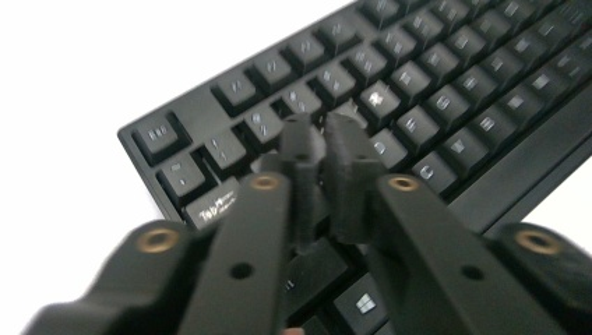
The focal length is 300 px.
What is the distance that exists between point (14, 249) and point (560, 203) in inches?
9.36

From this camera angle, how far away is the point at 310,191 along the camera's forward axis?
3.21 inches

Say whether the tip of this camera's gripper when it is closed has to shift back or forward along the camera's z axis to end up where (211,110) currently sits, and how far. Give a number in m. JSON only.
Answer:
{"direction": "forward", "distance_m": 0.022}

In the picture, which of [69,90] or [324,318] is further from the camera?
[69,90]

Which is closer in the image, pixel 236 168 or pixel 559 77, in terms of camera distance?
pixel 236 168

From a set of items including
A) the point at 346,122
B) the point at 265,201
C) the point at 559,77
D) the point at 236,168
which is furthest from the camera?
the point at 559,77

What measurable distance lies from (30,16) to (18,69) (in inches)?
1.46

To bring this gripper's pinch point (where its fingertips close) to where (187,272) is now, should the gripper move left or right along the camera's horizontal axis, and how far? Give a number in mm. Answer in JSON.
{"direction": "left", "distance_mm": 26}

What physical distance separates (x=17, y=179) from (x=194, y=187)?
0.089 metres

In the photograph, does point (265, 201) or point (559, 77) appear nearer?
point (265, 201)

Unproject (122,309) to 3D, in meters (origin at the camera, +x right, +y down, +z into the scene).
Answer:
(-0.026, 0.021, 0.045)

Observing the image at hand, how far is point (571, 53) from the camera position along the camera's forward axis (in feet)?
0.475

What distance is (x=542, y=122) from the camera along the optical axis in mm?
136

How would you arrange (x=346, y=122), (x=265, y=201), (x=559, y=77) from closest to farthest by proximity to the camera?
(x=265, y=201) → (x=346, y=122) → (x=559, y=77)

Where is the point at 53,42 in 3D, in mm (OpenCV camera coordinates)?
(-132, -68, 163)

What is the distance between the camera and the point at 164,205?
115 mm

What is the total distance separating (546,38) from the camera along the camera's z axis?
0.486 ft

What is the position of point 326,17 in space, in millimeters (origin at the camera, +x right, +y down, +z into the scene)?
(15, -75, 151)

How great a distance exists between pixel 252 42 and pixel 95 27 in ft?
0.290

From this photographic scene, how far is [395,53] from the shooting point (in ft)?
0.458

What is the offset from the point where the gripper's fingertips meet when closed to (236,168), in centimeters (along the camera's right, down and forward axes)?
(-2.8, 0.5, 1.2)

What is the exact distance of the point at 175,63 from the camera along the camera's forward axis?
0.525 feet

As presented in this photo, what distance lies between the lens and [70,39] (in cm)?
16.4

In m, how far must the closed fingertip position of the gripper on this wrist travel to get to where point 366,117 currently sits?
0.039

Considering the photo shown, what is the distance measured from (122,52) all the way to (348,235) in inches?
6.13

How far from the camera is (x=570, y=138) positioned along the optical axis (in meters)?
0.131

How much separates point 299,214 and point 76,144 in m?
0.123
